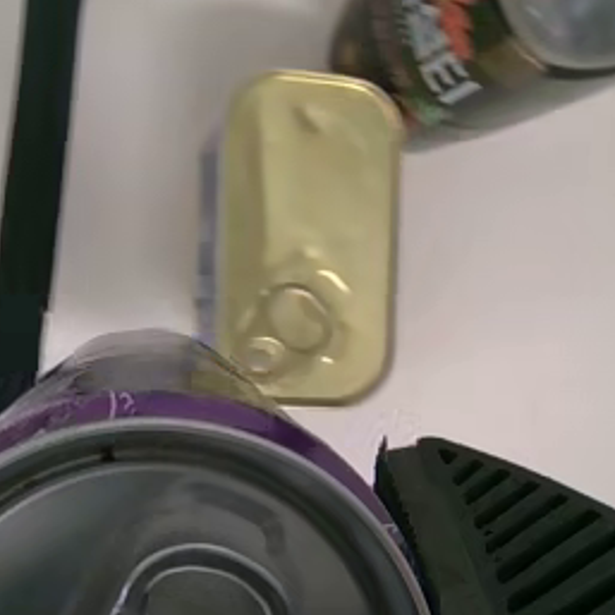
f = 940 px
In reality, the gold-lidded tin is 0.058 m wide.
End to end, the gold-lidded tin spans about 0.097 m.
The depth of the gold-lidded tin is 0.280 m.
